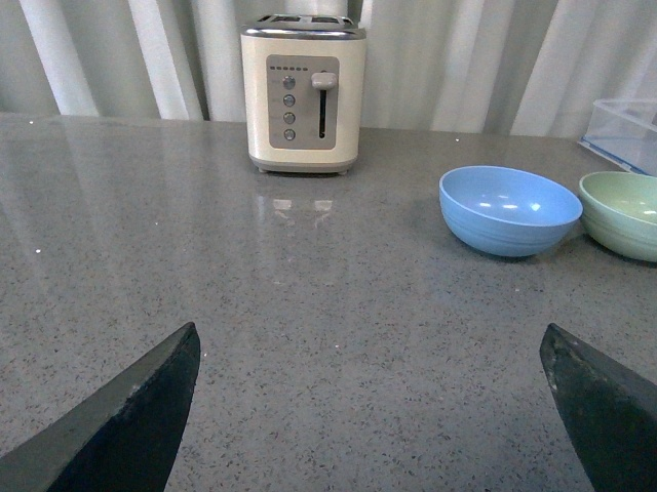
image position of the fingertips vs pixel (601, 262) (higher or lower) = lower
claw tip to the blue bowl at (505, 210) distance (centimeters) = 44
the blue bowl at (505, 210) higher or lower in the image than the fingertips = higher
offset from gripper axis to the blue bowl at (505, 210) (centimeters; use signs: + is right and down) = [20, 13]
